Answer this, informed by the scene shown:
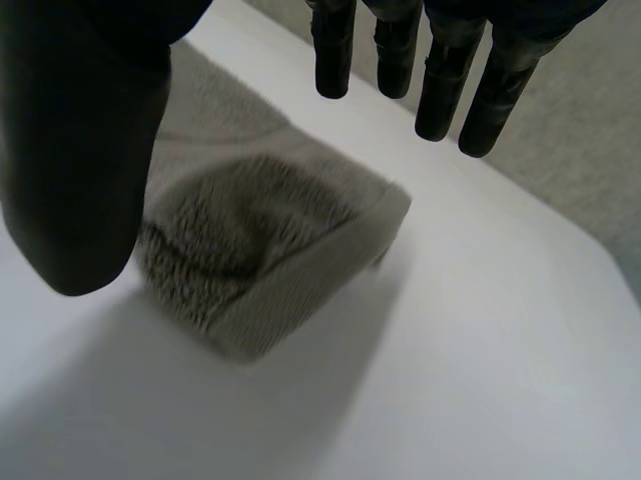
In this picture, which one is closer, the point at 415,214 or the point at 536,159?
the point at 415,214

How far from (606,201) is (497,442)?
1.652ft

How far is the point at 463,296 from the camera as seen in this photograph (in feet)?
0.89

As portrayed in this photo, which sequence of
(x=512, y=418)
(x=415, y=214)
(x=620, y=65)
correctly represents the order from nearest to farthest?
(x=512, y=418) → (x=415, y=214) → (x=620, y=65)

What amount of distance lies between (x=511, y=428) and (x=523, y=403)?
0.02m

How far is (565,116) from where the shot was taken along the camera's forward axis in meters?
0.53

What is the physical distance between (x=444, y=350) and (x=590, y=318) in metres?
0.21

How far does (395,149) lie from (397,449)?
34.6cm

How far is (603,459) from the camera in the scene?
0.21 meters

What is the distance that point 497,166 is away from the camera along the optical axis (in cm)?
58.4

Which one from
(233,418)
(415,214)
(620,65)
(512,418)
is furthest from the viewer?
(620,65)

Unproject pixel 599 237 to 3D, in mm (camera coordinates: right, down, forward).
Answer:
(411, 1, 568)

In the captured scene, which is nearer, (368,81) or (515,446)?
(515,446)

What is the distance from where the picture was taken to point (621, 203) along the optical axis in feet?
1.77

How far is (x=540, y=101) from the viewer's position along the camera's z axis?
20.86 inches

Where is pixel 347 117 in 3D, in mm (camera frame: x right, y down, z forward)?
(35, -137, 453)

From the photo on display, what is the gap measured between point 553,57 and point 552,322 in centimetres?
38.3

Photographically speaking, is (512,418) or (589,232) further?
(589,232)

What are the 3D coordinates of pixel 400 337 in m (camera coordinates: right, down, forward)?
(0.044, 0.054, 0.211)

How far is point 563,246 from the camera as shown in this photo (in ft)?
1.51

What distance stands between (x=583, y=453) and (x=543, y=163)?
0.45 metres

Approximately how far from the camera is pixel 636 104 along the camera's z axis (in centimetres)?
49.1

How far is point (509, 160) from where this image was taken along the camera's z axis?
576 millimetres
